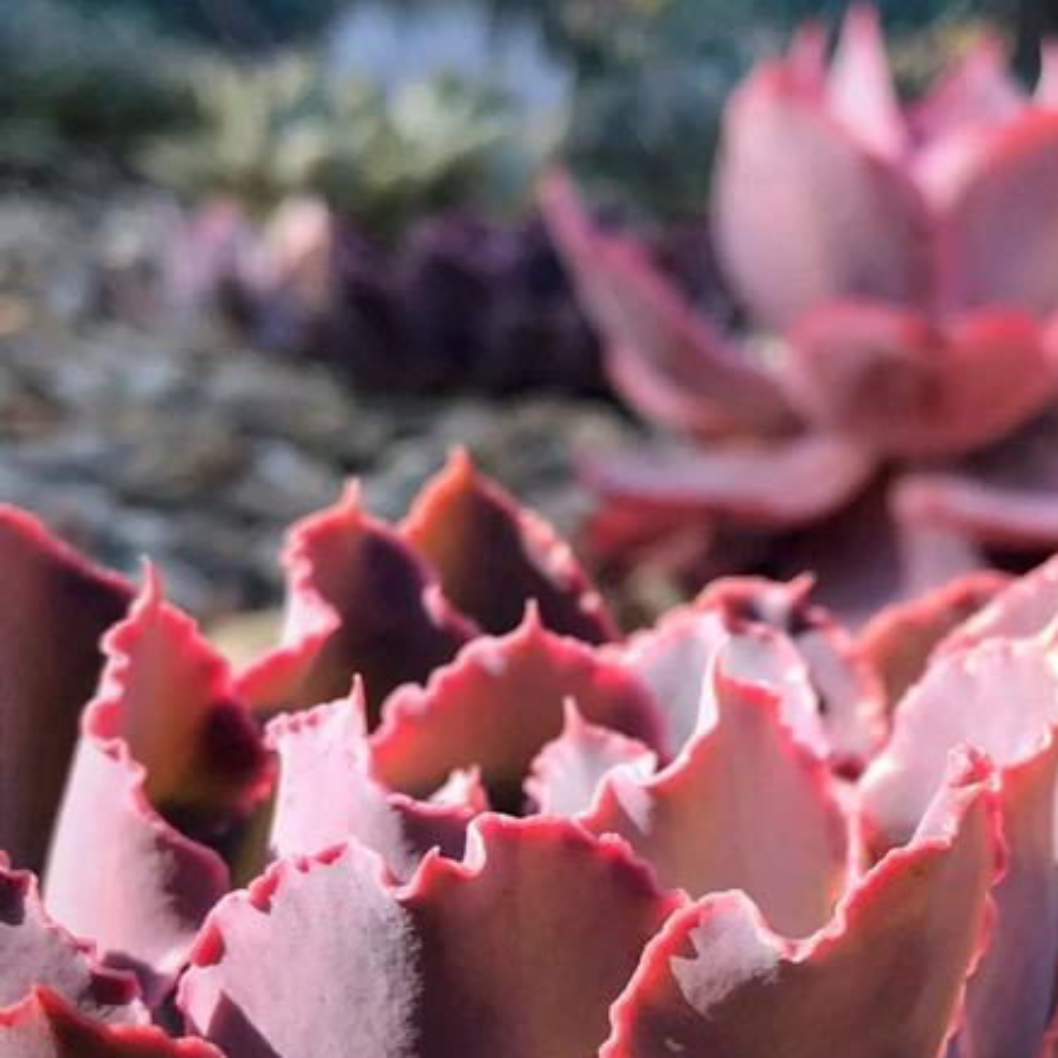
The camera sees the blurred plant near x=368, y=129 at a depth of 137 cm.
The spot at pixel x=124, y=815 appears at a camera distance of 34 cm.
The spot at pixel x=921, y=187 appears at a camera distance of 68 cm.
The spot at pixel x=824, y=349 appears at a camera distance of 66 cm.
